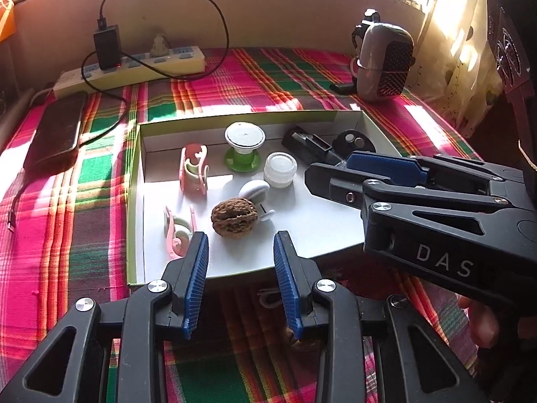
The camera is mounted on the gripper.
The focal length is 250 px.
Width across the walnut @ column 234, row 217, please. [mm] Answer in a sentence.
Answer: The real width of the walnut @ column 234, row 217 is roughly 31 millimetres.
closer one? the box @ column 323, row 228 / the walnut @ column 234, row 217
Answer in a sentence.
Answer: Of the box @ column 323, row 228 and the walnut @ column 234, row 217, the camera is closer to the walnut.
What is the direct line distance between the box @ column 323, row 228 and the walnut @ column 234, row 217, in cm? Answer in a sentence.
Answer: The vector from the box @ column 323, row 228 to the walnut @ column 234, row 217 has a length of 7.7 centimetres.
